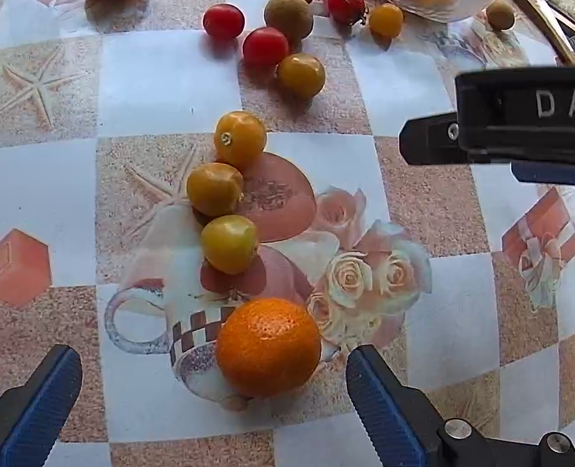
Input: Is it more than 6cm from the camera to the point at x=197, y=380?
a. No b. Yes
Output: b
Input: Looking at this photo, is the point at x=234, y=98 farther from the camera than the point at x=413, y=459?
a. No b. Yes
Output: b
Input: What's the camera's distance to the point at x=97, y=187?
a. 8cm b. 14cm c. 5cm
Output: b
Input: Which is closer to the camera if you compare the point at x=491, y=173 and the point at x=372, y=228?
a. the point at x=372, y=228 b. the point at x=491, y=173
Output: a
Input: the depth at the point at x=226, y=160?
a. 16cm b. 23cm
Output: a
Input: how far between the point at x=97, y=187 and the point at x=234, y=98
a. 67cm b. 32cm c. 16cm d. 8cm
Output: d
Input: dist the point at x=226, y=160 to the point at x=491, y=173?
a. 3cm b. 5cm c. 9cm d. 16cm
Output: d
